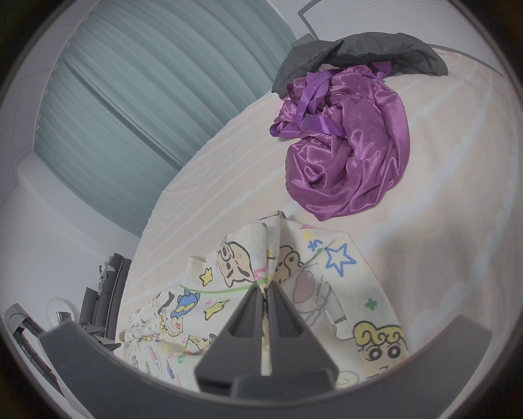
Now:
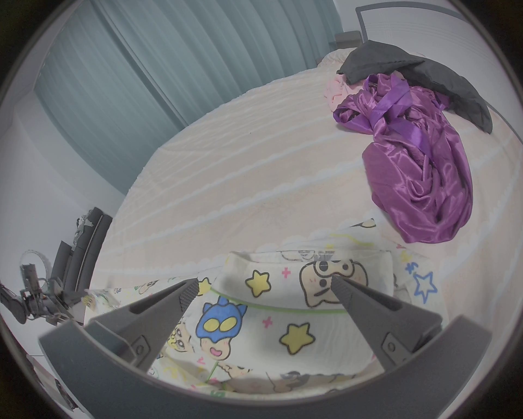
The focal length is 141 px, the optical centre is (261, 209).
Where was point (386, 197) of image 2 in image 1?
[292, 189]
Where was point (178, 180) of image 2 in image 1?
[176, 215]
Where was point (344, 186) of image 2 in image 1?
[273, 189]
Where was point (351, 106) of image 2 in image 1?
[282, 118]
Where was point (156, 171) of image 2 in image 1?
[162, 212]
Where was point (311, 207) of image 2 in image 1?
[249, 213]
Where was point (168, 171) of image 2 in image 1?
[170, 210]
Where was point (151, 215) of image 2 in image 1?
[159, 247]
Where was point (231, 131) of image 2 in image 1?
[211, 165]
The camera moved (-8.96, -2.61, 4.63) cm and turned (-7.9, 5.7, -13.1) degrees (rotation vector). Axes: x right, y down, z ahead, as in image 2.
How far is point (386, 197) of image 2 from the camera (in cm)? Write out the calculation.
Match in image 1: (292, 189)
Lens distortion: too large to triangulate
Estimated depth: about 10.0 cm
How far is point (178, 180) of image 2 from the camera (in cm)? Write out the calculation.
Match in image 1: (176, 215)
Lens distortion: too large to triangulate
Estimated depth: about 35.5 cm
